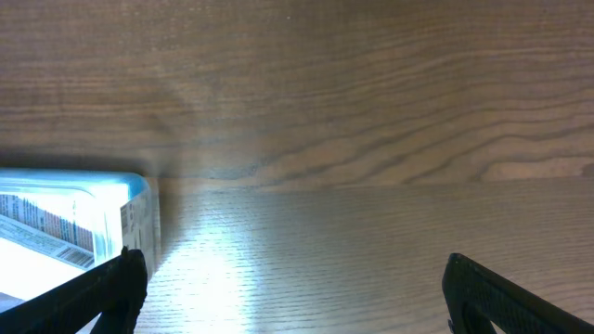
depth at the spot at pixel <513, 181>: 30 cm.
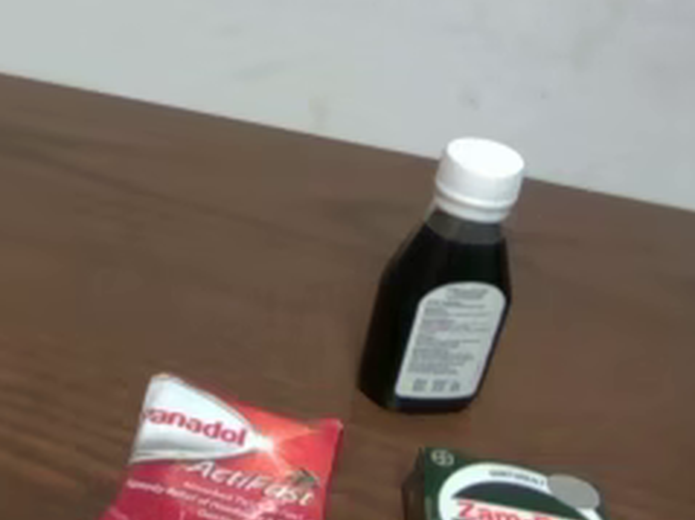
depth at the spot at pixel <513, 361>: 45 cm.
